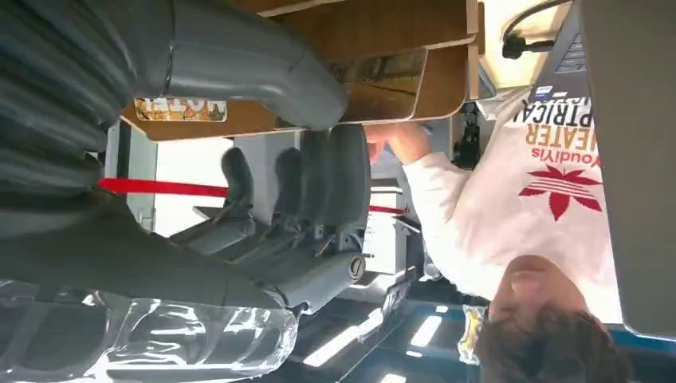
From the viewpoint of this photo, the spot at pixel (555, 218) is 60.0 centimetres away.
The direct distance between the spot at pixel (555, 218) and the spot at pixel (560, 231) works out to 2.5 centimetres.
Between the spot at pixel (642, 285) and the spot at pixel (560, 231), the more distant from the lens is the spot at pixel (560, 231).
In camera coordinates, the spot at pixel (592, 177) has a depth of 58.8 centimetres.
Along the camera's viewing axis, the spot at pixel (579, 203) is 59.0 centimetres out.
In the real scene, the spot at pixel (589, 224) and the spot at pixel (642, 285) are separated by 48.5 centimetres, point to point.
